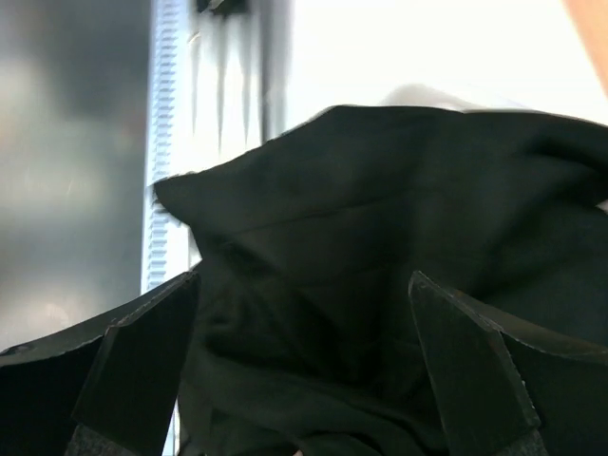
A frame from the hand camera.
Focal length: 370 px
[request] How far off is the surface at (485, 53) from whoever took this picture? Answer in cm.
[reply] The camera is 40.6cm from the surface at (485, 53).
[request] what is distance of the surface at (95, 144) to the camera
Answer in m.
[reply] About 0.431m from the camera.
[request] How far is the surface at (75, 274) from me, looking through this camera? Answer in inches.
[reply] That's 16.0in.
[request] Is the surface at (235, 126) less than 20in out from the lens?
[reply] yes
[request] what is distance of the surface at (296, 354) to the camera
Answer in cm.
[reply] Somewhere near 22.8cm.
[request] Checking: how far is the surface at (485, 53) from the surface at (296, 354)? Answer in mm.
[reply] It comes to 383mm.
